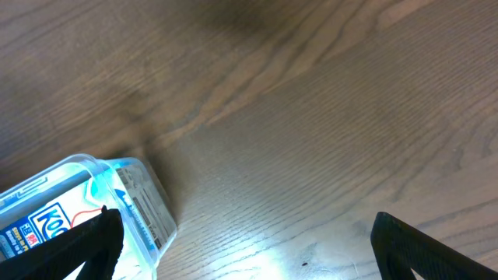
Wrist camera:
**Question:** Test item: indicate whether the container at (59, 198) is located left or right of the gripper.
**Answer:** left

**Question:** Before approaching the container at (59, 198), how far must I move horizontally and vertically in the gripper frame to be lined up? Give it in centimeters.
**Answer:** 21.0 left, then 10.5 down

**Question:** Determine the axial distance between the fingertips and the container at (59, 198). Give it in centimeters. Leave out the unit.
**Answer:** 15.2

